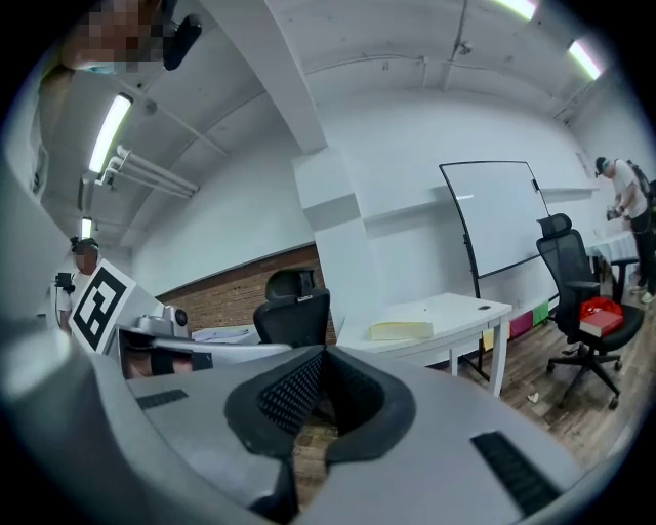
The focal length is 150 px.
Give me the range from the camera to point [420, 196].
Roughly 1067 millimetres
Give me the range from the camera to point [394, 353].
Roughly 513 millimetres
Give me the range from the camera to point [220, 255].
Roughly 1536 millimetres
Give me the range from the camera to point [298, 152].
Roughly 1372 millimetres
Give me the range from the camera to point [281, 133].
Roughly 1437 millimetres
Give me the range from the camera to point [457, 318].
Roughly 527 millimetres
